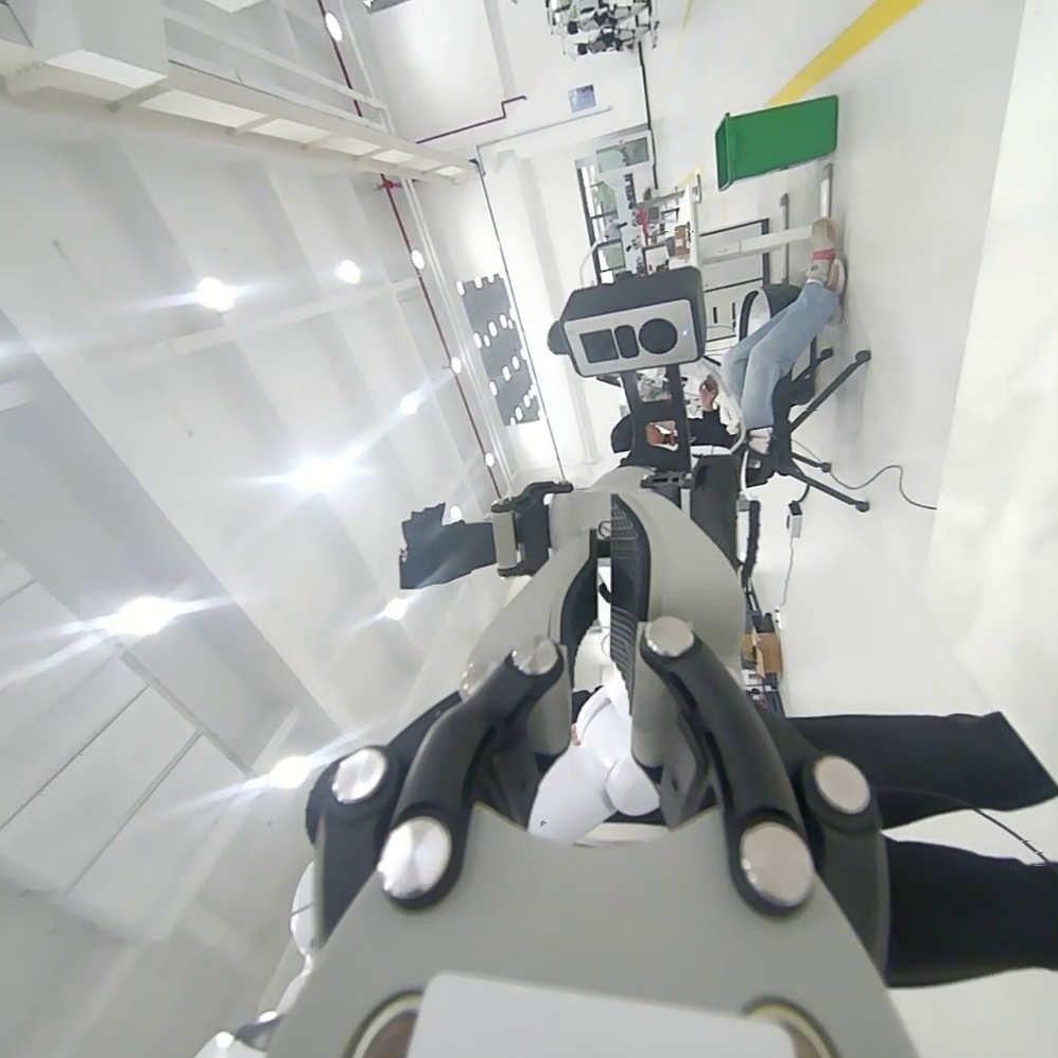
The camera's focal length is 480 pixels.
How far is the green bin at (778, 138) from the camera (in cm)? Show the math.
Actual size ≈ 49.2 cm
Edges: (716, 153), (836, 131)
Size in the image = √((836 − 716)² + (153 − 131)²) = 122 px
Depth = focal length × actual size ÷ size in the image = 480 × 49.2 ÷ 122 = 193.6 cm
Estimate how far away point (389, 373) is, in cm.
566.4
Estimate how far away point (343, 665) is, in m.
4.59
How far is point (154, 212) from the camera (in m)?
3.65
